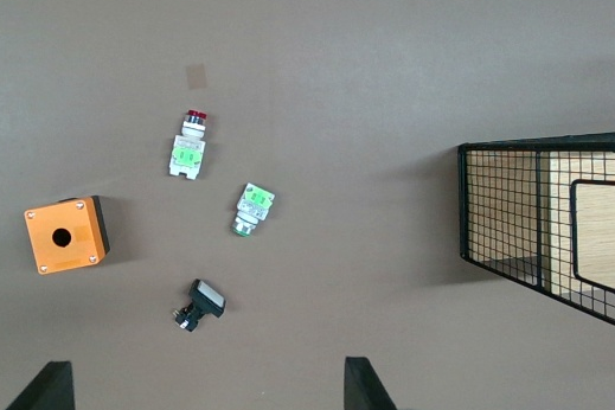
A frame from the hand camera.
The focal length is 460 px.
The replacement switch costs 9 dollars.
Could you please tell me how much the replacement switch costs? 9 dollars
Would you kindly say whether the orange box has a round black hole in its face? Yes, it does
What about the red button seen at (189, 147), within 30 centimeters of the jaw tips? No.
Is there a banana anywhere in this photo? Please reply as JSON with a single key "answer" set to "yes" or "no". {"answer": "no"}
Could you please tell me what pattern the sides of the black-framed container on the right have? A wire grid
